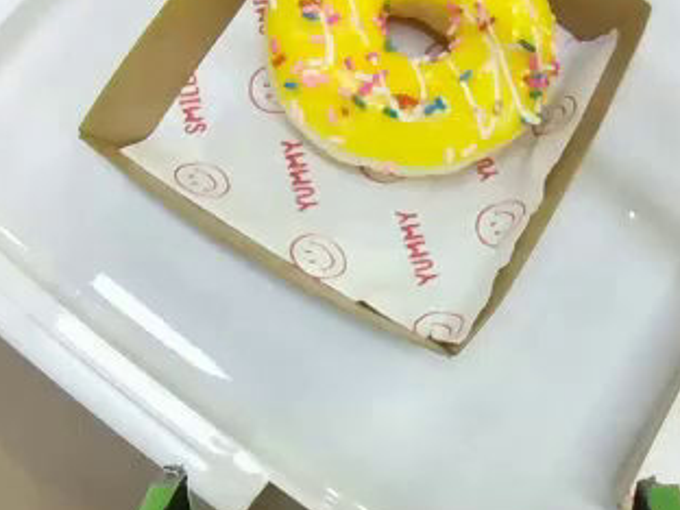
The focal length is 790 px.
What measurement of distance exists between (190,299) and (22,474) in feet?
0.267

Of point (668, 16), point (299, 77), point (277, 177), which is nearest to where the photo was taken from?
point (299, 77)

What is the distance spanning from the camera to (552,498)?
240 mm

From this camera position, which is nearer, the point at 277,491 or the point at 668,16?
the point at 277,491

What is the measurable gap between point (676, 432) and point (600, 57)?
0.429 ft

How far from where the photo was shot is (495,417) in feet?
0.802

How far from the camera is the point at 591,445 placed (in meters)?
0.245

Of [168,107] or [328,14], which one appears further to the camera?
[168,107]

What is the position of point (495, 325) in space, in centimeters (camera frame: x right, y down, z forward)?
(5.0, 2.3, 25.0)

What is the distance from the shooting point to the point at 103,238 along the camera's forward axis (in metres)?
0.245

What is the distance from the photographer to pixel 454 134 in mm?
231

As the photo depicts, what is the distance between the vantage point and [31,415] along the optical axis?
24.2 cm

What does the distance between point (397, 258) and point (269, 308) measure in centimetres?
4.3

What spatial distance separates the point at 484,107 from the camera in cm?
23.3

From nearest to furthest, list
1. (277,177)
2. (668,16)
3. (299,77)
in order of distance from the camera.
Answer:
(299,77), (277,177), (668,16)

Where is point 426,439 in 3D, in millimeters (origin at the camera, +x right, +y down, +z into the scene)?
(27, 58, 241)

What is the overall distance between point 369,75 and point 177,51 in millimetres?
64

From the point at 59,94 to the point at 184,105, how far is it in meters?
0.043

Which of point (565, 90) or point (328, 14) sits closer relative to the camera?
point (328, 14)

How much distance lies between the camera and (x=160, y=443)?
0.217m

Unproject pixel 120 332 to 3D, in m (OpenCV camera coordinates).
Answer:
(-0.068, 0.024, 0.239)

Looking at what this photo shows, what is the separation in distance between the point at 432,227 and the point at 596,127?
0.062 meters

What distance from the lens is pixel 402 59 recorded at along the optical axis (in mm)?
234
